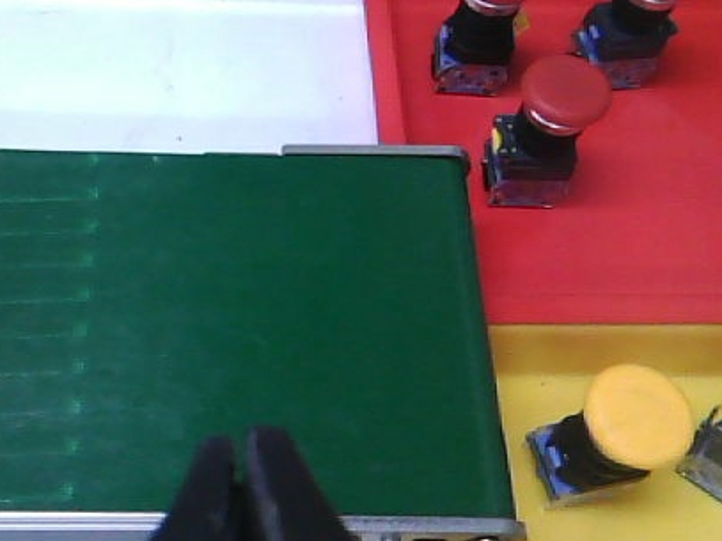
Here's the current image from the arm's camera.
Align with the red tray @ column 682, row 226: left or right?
right
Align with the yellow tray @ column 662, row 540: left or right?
right
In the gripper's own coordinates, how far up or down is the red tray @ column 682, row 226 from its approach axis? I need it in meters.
0.063 m down
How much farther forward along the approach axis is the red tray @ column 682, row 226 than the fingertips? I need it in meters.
0.314 m
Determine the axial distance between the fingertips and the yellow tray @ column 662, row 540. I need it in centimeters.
20.1 cm
